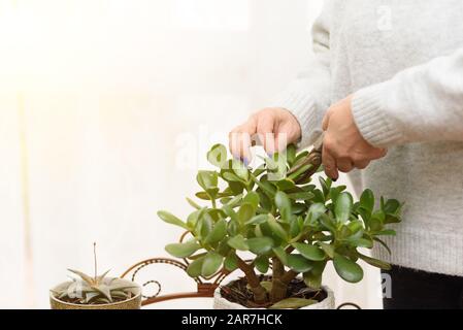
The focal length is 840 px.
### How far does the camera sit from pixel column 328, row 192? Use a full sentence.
Measured from the camera, pixel column 328, row 192 is 118.3 centimeters away.

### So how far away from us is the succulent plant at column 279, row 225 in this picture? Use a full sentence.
Looking through the camera, the succulent plant at column 279, row 225 is about 105.9 centimeters away.

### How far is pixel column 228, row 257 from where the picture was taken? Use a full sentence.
The camera's distance to pixel column 228, row 257 comes out to 107.1 centimeters.

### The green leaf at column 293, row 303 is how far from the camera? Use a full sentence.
The camera's distance to the green leaf at column 293, row 303 comes out to 107.4 centimeters.

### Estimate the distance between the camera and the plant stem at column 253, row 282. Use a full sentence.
The plant stem at column 253, row 282 appears at a camera distance of 112.5 centimeters.

